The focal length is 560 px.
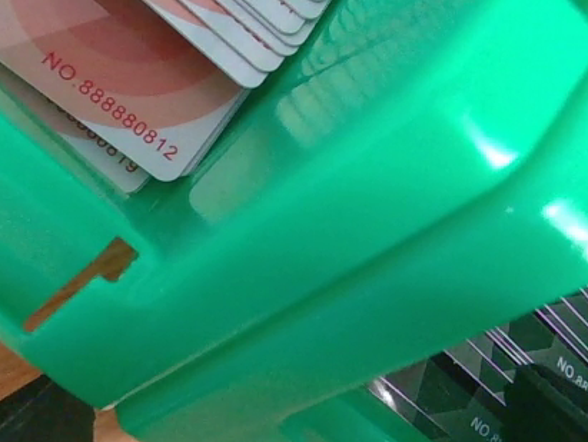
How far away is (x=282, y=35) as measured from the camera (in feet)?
0.299

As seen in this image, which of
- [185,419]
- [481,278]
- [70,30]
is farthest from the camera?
[70,30]

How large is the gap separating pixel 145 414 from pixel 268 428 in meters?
0.016

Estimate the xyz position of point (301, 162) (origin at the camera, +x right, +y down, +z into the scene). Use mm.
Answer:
(1, -5, 44)

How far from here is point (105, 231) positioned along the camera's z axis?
0.198ft

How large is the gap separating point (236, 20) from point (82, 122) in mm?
30

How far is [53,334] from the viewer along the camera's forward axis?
6.5cm

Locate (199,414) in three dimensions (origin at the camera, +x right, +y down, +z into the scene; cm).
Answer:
(-1.1, 2.2, 6.4)

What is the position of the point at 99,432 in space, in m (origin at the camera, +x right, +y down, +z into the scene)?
(-0.036, 0.039, 0.104)

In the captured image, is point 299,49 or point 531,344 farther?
point 531,344

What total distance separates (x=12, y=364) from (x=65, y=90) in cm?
4.9

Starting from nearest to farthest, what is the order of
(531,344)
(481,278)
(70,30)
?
(481,278), (70,30), (531,344)

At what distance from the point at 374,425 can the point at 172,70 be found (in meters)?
0.064

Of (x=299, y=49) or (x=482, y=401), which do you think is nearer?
(x=299, y=49)

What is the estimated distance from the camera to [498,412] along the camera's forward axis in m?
0.125

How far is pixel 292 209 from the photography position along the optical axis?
4.4 cm

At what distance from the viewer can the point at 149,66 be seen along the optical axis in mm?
93

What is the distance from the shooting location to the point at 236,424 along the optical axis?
0.063 meters

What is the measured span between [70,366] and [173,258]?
2.4 centimetres

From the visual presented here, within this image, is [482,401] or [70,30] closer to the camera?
[70,30]

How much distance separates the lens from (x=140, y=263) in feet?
0.192

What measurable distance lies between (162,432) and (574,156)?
0.056 metres

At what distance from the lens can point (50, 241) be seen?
0.060 metres
